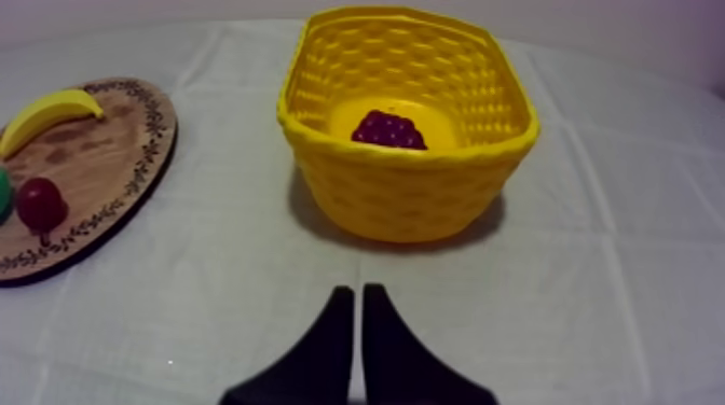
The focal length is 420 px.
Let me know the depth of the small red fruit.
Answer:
28.3 cm
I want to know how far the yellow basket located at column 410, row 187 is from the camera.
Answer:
24.8 cm
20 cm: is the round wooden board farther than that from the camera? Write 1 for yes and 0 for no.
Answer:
1
